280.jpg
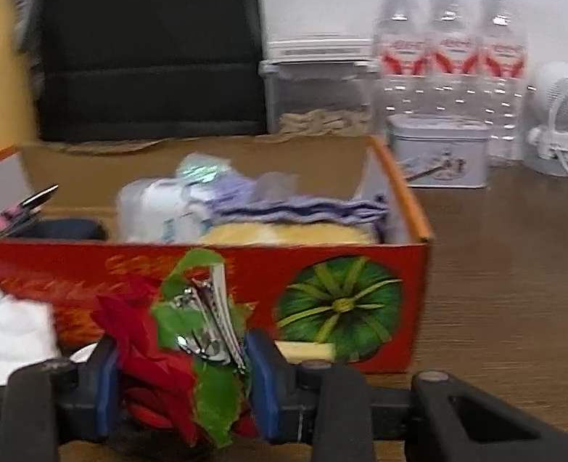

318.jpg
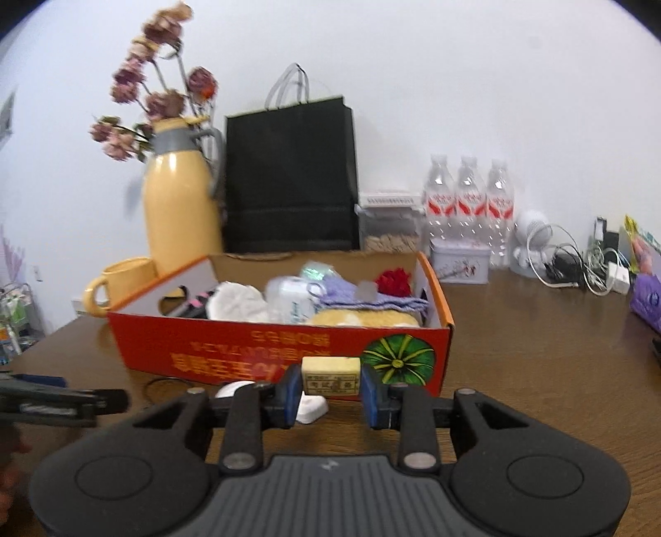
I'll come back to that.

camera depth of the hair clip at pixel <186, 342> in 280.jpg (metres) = 0.129
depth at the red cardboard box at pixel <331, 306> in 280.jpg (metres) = 0.245
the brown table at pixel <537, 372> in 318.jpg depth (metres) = 0.249
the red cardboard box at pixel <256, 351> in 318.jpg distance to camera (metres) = 0.235
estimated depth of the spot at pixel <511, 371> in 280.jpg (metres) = 0.259
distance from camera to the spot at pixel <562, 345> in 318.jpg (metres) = 0.285
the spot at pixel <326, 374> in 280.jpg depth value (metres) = 0.099
